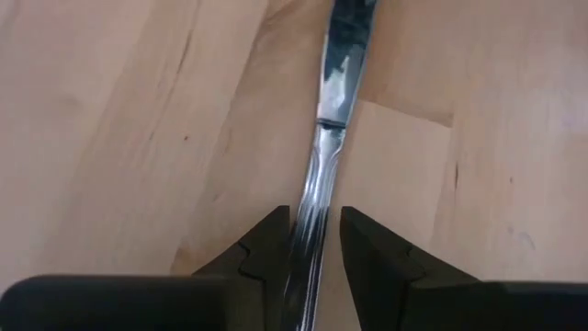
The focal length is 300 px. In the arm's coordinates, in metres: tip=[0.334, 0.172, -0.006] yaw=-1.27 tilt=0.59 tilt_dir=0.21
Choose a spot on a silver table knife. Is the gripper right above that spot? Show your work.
Silver table knife: at (322, 148)
Spot straight below the gripper: (319, 218)
Gap right in the picture ≈ 0.002 m
Gap up in the picture ≈ 0.027 m
Picture right, in the arm's axes = (cos(yaw), sin(yaw)) = (cos(-1.27), sin(-1.27)) = (0.296, -0.955)
Picture up, in the arm's axes = (-sin(yaw), cos(yaw)) = (0.955, 0.296)
Move = gap right × picture right + gap up × picture up = 0.002 × (0.296, -0.955) + 0.027 × (0.955, 0.296) = (0.026, 0.006) m
Target = tip + move = (0.334, 0.172) + (0.026, 0.006) = (0.360, 0.178) m
Length of the move = √(0.026² + 0.006²) = 0.027 m
Lined up (within 0.02 m)? 0.027 ≥ 0.02, so no
